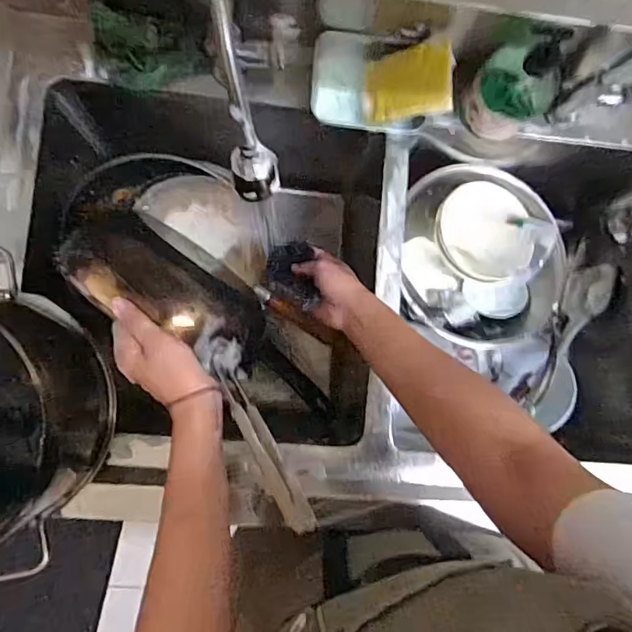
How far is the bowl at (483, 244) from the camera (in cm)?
76.8
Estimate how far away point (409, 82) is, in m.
0.564
